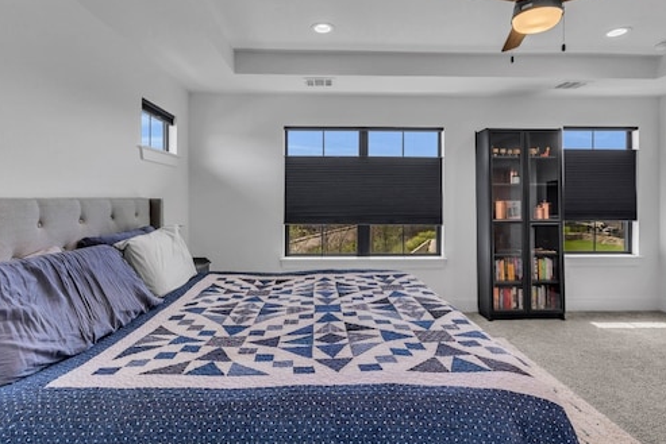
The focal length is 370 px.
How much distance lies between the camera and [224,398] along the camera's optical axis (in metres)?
1.12

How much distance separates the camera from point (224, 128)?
4.02m

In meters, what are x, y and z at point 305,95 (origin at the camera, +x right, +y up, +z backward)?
(-0.29, 1.39, -4.01)

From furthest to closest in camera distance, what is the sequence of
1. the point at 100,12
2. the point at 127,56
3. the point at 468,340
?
1. the point at 127,56
2. the point at 100,12
3. the point at 468,340

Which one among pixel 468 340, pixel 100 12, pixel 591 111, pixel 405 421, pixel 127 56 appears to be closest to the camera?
pixel 405 421

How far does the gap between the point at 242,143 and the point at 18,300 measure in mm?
2961

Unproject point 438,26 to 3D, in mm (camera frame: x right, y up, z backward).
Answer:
(811, 1511, -2800)

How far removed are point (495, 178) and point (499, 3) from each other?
1947 mm

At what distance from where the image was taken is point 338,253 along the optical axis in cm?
427

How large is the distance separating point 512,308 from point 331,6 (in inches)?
133

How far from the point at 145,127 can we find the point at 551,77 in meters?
3.67

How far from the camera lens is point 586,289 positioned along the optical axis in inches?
166

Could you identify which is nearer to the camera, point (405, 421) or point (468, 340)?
point (405, 421)

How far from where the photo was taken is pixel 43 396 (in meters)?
1.09

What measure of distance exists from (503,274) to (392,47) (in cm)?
256

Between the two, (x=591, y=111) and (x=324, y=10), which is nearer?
(x=324, y=10)

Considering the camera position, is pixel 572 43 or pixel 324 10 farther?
pixel 572 43

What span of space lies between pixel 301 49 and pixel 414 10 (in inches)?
44.0

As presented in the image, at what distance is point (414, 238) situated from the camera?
14.1 ft

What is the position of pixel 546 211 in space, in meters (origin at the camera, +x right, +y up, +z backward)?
(2.28, 0.12, -3.97)

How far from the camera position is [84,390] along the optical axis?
1.12 metres

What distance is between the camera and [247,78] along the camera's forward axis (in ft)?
11.4

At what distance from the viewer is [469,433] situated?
3.48ft
